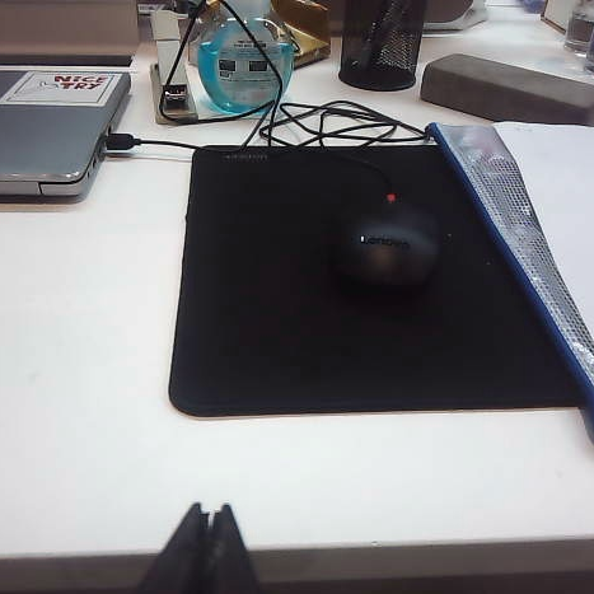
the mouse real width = 60 mm
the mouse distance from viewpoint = 321 mm
